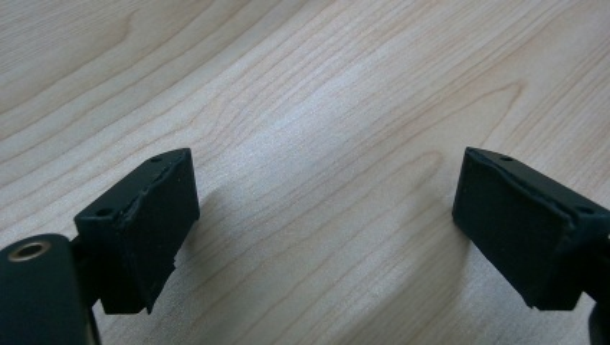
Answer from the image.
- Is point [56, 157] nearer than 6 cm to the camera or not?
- No
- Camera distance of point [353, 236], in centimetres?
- About 9.9 cm
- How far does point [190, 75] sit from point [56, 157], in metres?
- About 0.055 m
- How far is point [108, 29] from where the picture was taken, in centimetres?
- About 13.1 cm
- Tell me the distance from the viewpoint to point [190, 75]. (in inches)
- About 4.8 in
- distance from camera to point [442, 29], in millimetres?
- About 134 mm
